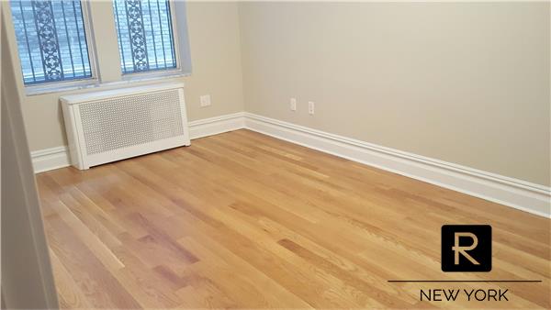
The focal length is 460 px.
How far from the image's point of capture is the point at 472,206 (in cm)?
276

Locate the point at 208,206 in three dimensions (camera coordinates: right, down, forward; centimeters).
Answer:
(-42, 33, 291)

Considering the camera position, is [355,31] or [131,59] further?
[131,59]

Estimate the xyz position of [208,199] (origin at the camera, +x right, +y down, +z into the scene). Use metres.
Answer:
(-0.44, 0.29, 3.02)

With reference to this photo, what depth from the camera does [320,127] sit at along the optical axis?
13.0 ft

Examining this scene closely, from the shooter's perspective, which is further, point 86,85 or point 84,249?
point 86,85

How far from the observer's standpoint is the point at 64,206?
298 centimetres

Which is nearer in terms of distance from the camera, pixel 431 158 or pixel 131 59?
pixel 431 158

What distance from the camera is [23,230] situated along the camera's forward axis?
18.5 inches

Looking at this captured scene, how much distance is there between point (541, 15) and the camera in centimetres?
241

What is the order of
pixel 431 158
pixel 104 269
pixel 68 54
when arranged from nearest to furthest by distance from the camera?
pixel 104 269 < pixel 431 158 < pixel 68 54

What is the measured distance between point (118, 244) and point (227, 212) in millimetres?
667

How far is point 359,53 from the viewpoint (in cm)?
343

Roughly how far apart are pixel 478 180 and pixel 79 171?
295 centimetres

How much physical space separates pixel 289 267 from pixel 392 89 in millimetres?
1667

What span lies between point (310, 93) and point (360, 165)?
0.82 meters

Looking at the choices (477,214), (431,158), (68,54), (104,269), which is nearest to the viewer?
(104,269)

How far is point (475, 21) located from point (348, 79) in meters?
1.09

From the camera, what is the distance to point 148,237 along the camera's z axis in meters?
2.54

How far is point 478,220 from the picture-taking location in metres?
2.58

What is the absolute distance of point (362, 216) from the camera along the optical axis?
106 inches

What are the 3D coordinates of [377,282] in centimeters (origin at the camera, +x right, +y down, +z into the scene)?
(46, 57, 205)

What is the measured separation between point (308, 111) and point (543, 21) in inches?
78.7
